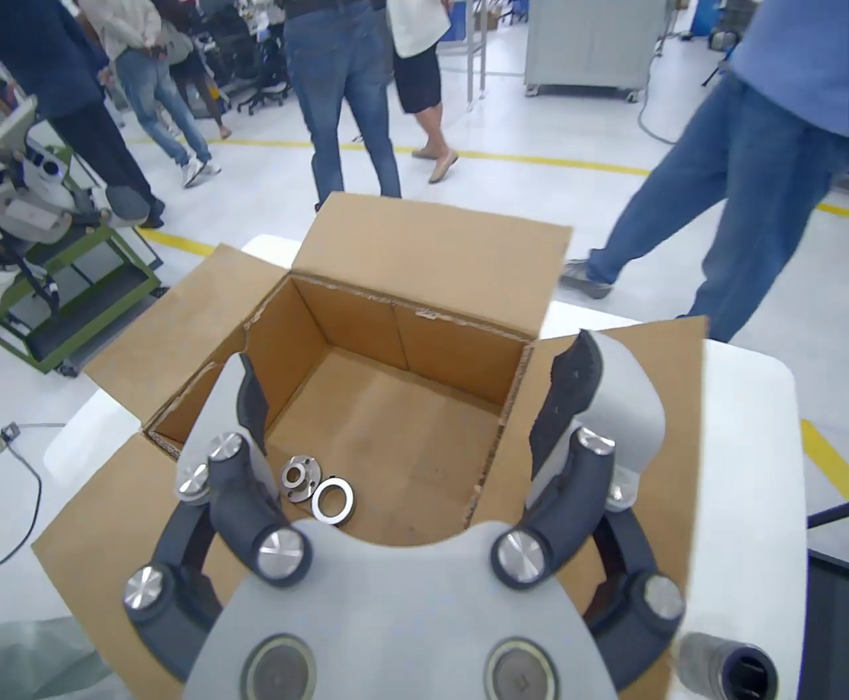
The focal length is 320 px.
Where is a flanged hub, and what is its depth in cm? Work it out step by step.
Position in the image: (300, 474)
Edges: (301, 455), (301, 502)
Span in the image = 502 - 455 = 47 px
Real span ~ 5.5 cm
Distance from the camera = focal length * real span / span in the image = 320 * 5.5 / 47 = 37.4 cm
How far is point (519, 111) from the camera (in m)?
2.567
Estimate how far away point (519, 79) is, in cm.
302.4
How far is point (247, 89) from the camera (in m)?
3.662
